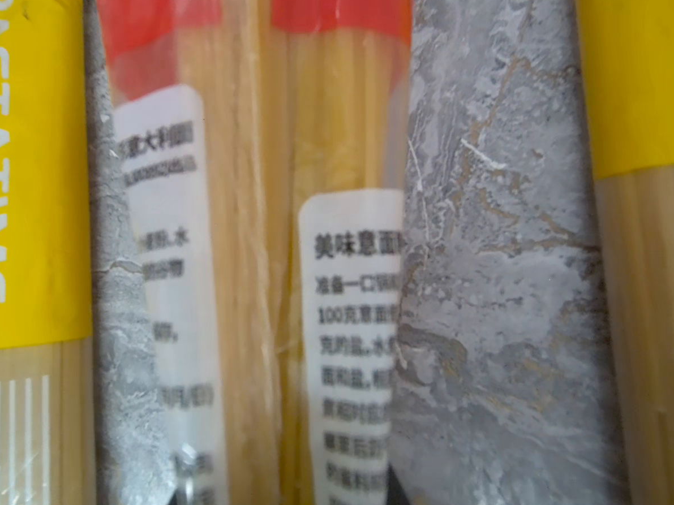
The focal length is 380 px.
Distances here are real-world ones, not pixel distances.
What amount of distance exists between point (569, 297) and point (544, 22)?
0.302 ft

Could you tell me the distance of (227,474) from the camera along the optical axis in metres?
0.059

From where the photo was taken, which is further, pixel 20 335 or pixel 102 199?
pixel 102 199

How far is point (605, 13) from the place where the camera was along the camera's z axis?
126 mm

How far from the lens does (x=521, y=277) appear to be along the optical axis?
139mm

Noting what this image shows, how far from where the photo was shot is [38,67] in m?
0.133

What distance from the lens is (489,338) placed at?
5.45 inches

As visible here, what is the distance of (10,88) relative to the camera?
12.9 centimetres

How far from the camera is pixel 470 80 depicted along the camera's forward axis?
145 mm

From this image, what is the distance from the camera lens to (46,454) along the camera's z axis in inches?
4.88

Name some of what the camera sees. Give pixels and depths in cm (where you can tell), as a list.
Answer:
- red-ended bag [249, 194]
- desk [496, 240]: 14.1 cm

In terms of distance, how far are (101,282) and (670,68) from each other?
202mm

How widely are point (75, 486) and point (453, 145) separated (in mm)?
178

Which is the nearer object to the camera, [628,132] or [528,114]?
[628,132]

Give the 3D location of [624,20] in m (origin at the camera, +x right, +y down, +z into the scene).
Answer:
(0.084, -0.066, 0.123)

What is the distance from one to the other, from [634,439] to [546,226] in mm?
60

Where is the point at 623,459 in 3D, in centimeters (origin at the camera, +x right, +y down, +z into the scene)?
(8.4, 5.7, 13.4)
